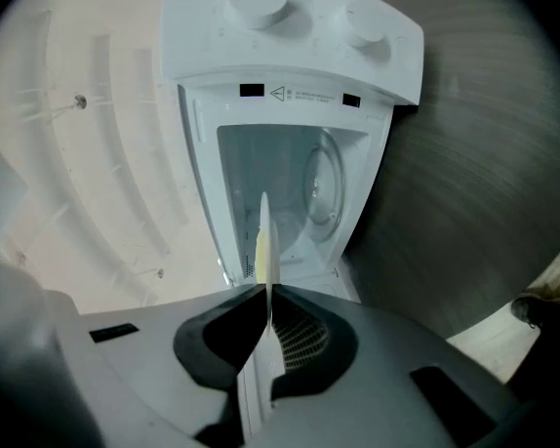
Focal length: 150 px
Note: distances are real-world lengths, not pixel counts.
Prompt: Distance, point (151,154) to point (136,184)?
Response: 1.05 m

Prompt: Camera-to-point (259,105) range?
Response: 0.10 m

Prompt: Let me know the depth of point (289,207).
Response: 0.46 m

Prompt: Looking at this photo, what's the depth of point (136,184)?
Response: 2.49 m

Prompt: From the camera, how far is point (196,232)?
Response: 4.43 m

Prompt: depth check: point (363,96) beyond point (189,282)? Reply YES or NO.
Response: NO

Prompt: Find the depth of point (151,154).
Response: 2.90 m

